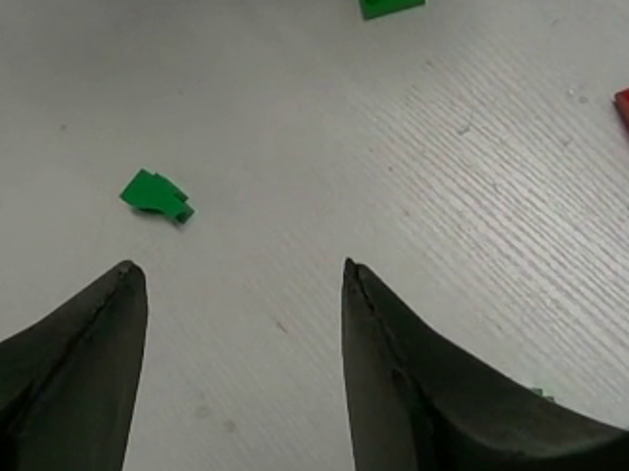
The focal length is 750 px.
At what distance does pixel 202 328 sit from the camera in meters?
0.374

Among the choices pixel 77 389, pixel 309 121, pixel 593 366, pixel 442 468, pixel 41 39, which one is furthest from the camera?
pixel 41 39

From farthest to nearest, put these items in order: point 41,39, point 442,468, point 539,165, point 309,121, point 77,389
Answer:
point 41,39, point 309,121, point 539,165, point 77,389, point 442,468

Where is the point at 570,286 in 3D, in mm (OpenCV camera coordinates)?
(113, 22, 340)

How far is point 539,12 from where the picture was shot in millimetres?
367

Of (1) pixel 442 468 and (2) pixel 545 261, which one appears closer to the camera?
(1) pixel 442 468

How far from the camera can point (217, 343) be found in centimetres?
37.0

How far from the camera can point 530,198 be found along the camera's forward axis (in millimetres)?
351

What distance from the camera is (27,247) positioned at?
405 millimetres

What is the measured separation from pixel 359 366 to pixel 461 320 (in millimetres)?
236

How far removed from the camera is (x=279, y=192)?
37.9cm

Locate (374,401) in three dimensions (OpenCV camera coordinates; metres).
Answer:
(0.008, 0.022, 0.104)

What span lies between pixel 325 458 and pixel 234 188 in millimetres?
139

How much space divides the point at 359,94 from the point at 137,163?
0.125 m

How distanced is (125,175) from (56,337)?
0.310 m

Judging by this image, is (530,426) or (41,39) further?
(41,39)

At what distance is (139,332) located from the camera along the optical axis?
144 millimetres

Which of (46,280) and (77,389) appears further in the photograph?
(46,280)

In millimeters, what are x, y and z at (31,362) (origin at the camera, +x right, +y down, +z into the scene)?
(-35, 16, 92)

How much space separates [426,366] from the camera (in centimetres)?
9.5

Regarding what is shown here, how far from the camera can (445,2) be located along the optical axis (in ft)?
1.242

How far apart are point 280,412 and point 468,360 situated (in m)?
0.270

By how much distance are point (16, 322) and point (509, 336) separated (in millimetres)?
253
